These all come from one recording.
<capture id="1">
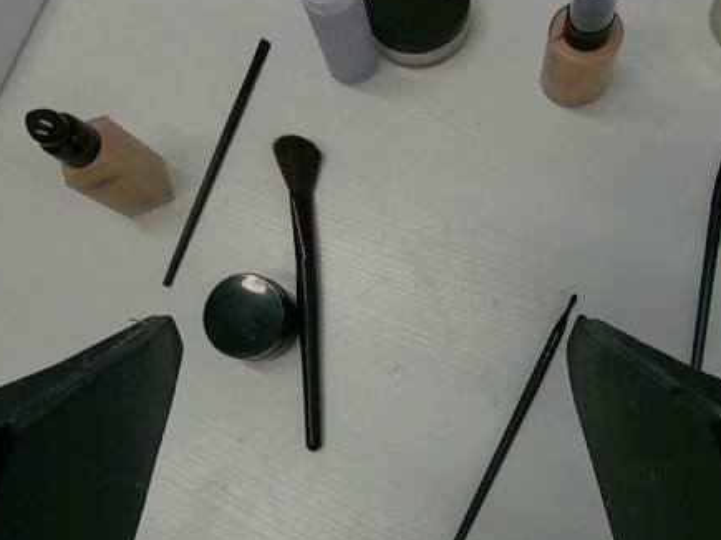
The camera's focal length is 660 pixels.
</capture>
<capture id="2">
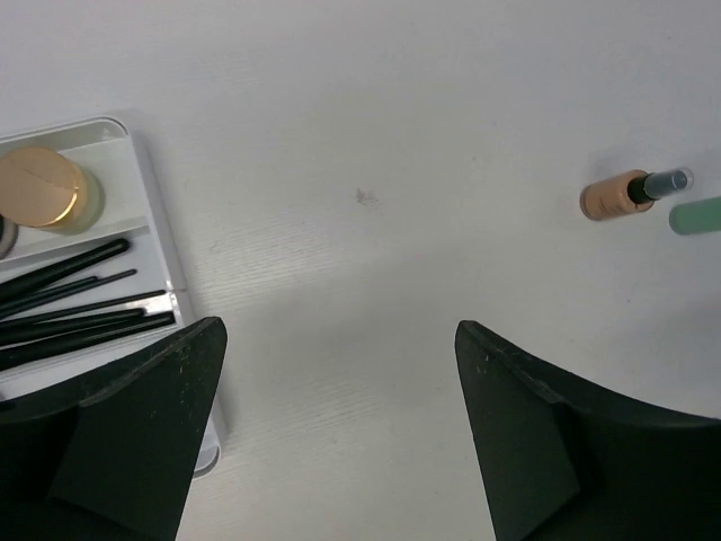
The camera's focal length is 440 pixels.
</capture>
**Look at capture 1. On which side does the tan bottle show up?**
left

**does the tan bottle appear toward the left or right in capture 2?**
right

